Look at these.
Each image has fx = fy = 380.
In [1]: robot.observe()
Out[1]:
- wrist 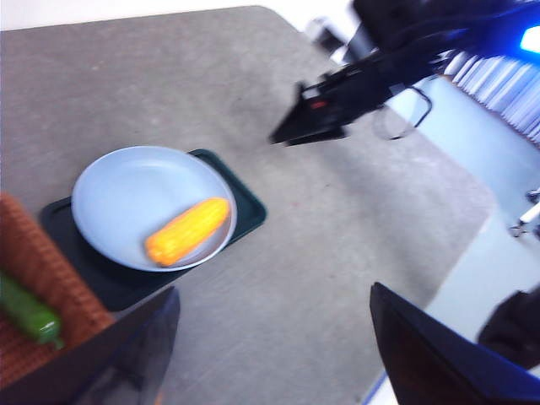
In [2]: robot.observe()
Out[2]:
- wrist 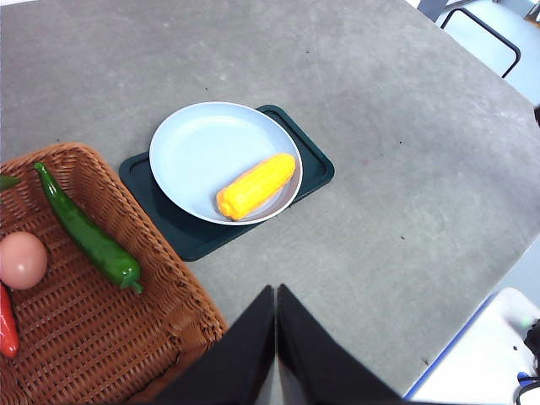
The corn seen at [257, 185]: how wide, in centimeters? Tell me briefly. roughly 4.7 centimetres
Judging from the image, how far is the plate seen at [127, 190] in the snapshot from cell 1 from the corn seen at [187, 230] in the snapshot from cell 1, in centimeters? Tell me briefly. I get 11.6 centimetres.
